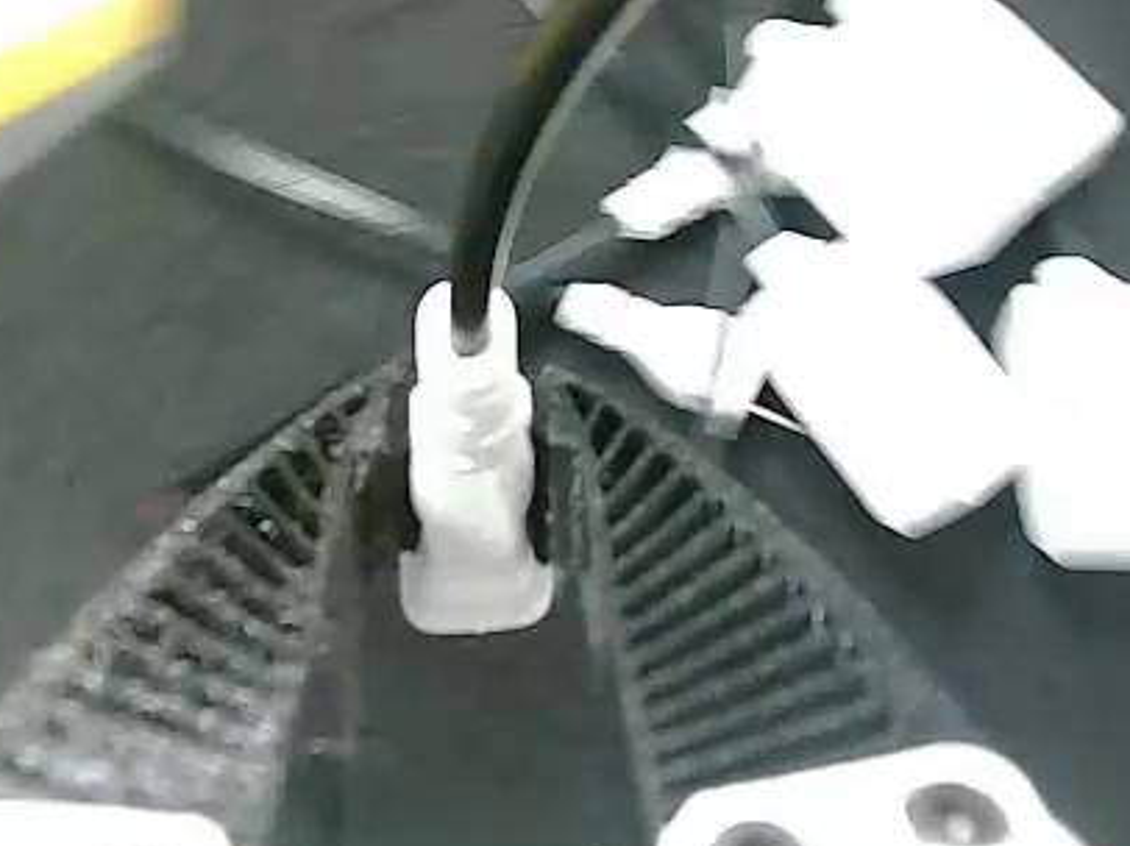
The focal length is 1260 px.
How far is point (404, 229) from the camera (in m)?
0.271
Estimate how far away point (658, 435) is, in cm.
12.3
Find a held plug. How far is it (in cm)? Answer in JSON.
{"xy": [471, 499], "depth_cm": 12.5}
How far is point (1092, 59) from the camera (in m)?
0.278
